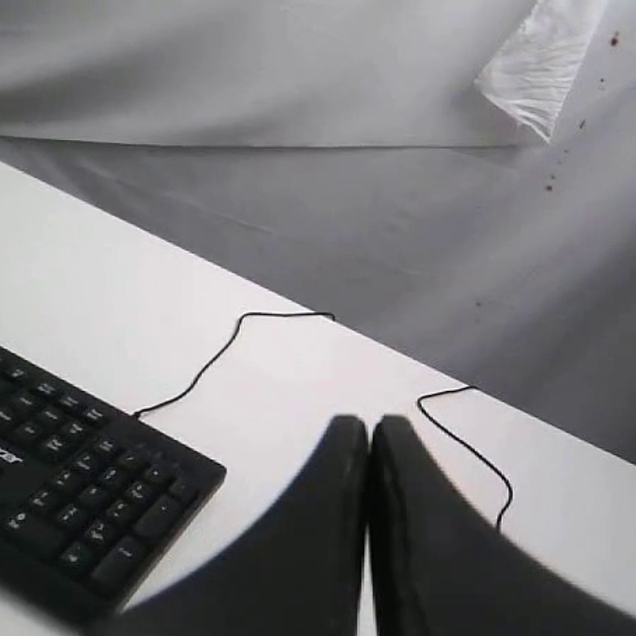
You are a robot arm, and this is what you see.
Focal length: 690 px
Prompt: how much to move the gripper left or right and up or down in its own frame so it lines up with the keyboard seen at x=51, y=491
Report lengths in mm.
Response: You'd move 178 millimeters left and 166 millimeters down.

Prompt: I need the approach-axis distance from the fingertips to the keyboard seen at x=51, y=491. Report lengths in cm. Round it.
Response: 24 centimeters along the approach axis.

